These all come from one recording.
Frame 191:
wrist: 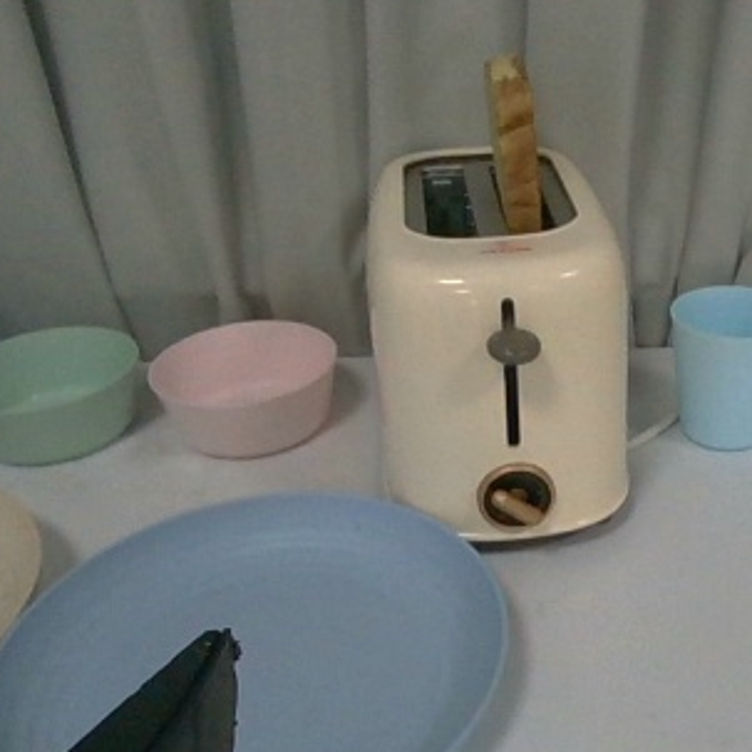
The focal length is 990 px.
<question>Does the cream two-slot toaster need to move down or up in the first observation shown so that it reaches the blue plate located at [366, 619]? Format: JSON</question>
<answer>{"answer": "down"}</answer>
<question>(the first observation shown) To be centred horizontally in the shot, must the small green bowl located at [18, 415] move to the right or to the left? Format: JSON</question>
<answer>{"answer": "right"}</answer>
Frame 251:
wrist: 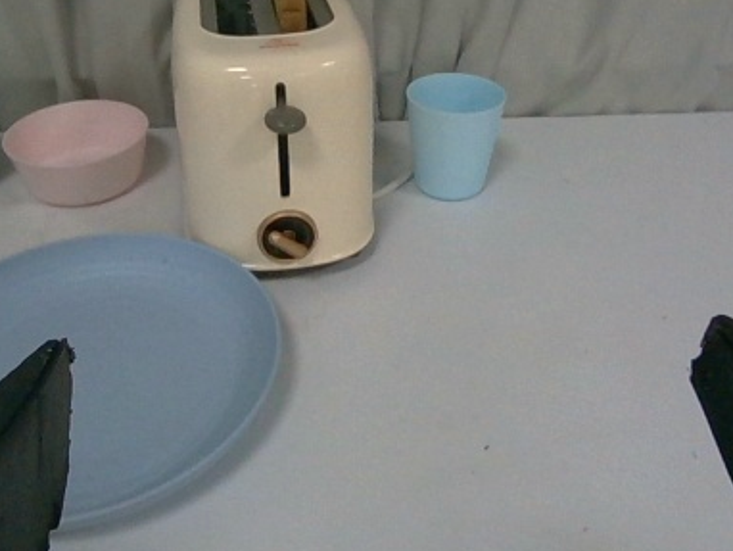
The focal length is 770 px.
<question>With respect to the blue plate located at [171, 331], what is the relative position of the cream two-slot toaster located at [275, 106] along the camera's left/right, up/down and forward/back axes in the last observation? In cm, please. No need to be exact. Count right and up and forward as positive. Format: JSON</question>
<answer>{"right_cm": 7, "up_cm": 14, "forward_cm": -2}</answer>
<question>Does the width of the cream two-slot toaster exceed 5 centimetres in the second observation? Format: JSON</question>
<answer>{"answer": true}</answer>
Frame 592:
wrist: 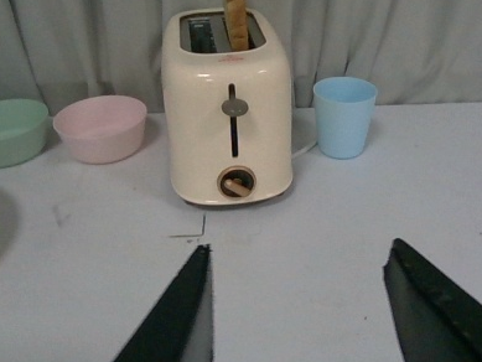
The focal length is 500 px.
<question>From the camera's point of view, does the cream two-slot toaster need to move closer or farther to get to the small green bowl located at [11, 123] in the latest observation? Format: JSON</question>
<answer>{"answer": "farther"}</answer>
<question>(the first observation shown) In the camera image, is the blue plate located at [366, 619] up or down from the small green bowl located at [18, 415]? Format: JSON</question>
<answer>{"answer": "down"}</answer>
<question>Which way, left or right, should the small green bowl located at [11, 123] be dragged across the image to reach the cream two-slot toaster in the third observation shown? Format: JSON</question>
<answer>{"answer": "right"}</answer>
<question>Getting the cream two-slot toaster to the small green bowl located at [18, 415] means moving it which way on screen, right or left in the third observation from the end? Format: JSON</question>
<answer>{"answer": "left"}</answer>
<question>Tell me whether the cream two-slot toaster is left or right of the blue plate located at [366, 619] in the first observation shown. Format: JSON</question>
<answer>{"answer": "right"}</answer>
